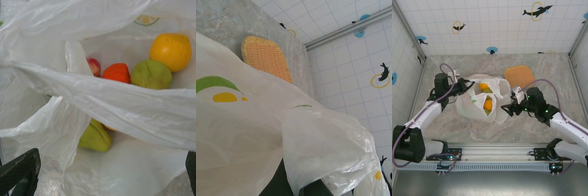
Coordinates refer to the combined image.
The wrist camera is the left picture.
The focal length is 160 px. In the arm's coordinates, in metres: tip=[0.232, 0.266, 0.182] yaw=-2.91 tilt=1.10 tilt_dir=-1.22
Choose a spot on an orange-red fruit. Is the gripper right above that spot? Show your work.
Orange-red fruit: pixel (117, 72)
Where the gripper would land: (139, 189)
Error right in the image ≈ -0.018 m
Error up in the image ≈ 0.183 m
Image right, in the arm's axes = (cos(yaw), sin(yaw)) = (cos(-2.91), sin(-2.91)) = (-0.973, -0.230)
Image up, in the arm's axes = (-sin(yaw), cos(yaw)) = (0.230, -0.973)
Move = error right × image right + error up × image up = -0.018 × (-0.973, -0.230) + 0.183 × (0.230, -0.973) = (0.060, -0.174) m
New position = tip + move = (0.232, 0.266) + (0.060, -0.174) = (0.292, 0.092) m
Length of the move = √(0.060² + (-0.174)²) = 0.184 m
Lined up (within 0.02 m)? 0.184 ≥ 0.02, so no
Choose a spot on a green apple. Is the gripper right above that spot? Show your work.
Green apple: pixel (151, 74)
Where the gripper would land: (139, 189)
Error right in the image ≈ 0.040 m
Error up in the image ≈ 0.162 m
Image right, in the arm's axes = (cos(yaw), sin(yaw)) = (cos(-2.91), sin(-2.91)) = (-0.973, -0.230)
Image up, in the arm's axes = (-sin(yaw), cos(yaw)) = (0.230, -0.973)
Move = error right × image right + error up × image up = 0.040 × (-0.973, -0.230) + 0.162 × (0.230, -0.973) = (-0.002, -0.167) m
New position = tip + move = (0.232, 0.266) + (-0.002, -0.167) = (0.230, 0.099) m
Length of the move = √((-0.002)² + (-0.167)²) = 0.167 m
Lined up (within 0.02 m)? 0.167 ≥ 0.02, so no
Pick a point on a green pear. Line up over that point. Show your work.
Green pear: pixel (95, 137)
Where the gripper would land: (139, 189)
Error right in the image ≈ -0.061 m
Error up in the image ≈ 0.075 m
Image right, in the arm's axes = (cos(yaw), sin(yaw)) = (cos(-2.91), sin(-2.91)) = (-0.973, -0.230)
Image up, in the arm's axes = (-sin(yaw), cos(yaw)) = (0.230, -0.973)
Move = error right × image right + error up × image up = -0.061 × (-0.973, -0.230) + 0.075 × (0.230, -0.973) = (0.077, -0.059) m
New position = tip + move = (0.232, 0.266) + (0.077, -0.059) = (0.309, 0.207) m
Length of the move = √(0.077² + (-0.059)²) = 0.097 m
Lined up before the move (within 0.02 m)? 0.097 ≥ 0.02, so no
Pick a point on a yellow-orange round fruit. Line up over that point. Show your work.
Yellow-orange round fruit: pixel (170, 51)
Where the gripper would land: (139, 189)
Error right in the image ≈ 0.079 m
Error up in the image ≈ 0.201 m
Image right, in the arm's axes = (cos(yaw), sin(yaw)) = (cos(-2.91), sin(-2.91)) = (-0.973, -0.230)
Image up, in the arm's axes = (-sin(yaw), cos(yaw)) = (0.230, -0.973)
Move = error right × image right + error up × image up = 0.079 × (-0.973, -0.230) + 0.201 × (0.230, -0.973) = (-0.031, -0.214) m
New position = tip + move = (0.232, 0.266) + (-0.031, -0.214) = (0.201, 0.052) m
Length of the move = √((-0.031)² + (-0.214)²) = 0.216 m
Lined up before the move (within 0.02 m)? 0.216 ≥ 0.02, so no
